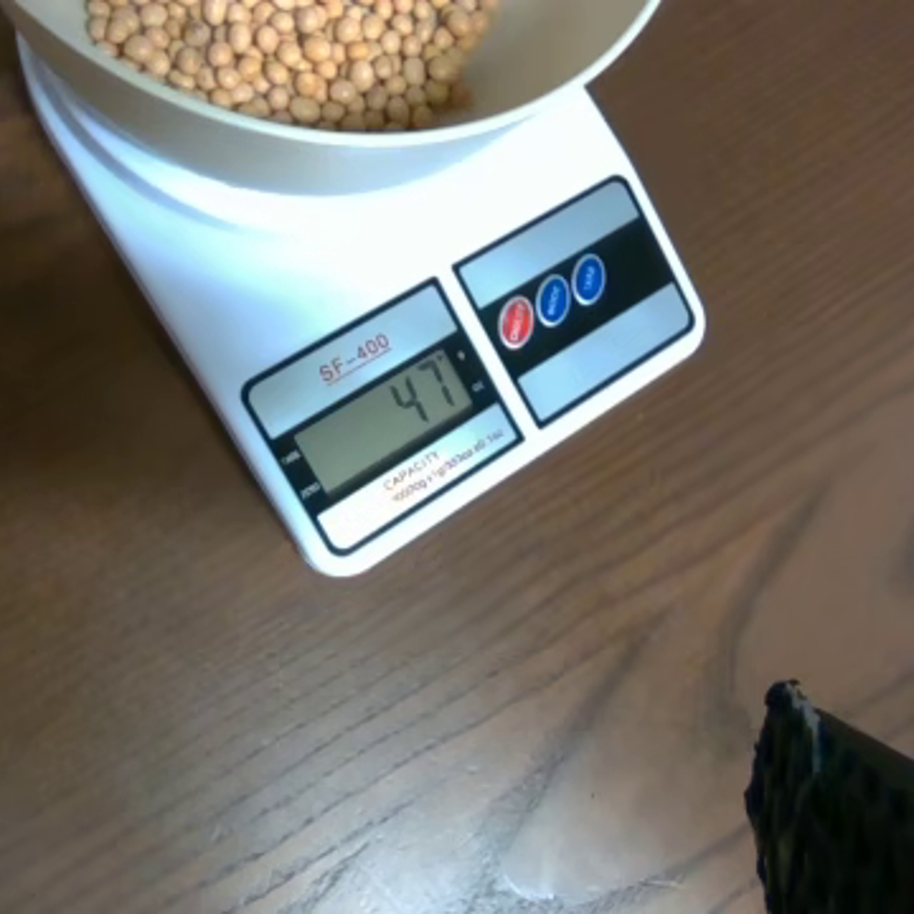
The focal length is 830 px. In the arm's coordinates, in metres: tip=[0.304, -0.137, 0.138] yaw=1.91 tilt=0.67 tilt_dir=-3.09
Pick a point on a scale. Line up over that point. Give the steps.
Scale: pixel (420, 321)
Where the gripper would land: (251, 666)
Gap right in the image: about 0.044 m
Gap up in the image: about 0.098 m
Image right, in the arm's axes = (cos(yaw), sin(yaw)) = (cos(1.91), sin(1.91)) = (-0.333, 0.943)
Image up, in the arm's axes = (-sin(yaw), cos(yaw)) = (-0.943, -0.333)
Move = gap right * image right + gap up * image up = 0.044 * (-0.333, 0.943) + 0.098 * (-0.943, -0.333) = (-0.107, 0.009) m
New position = tip + move = (0.304, -0.137) + (-0.107, 0.009) = (0.197, -0.128) m
Length of the move = sqrt((-0.107)^2 + 0.009^2) = 0.107 m
Already lined up (within 0.02 m)? 0.107 >= 0.02, so no
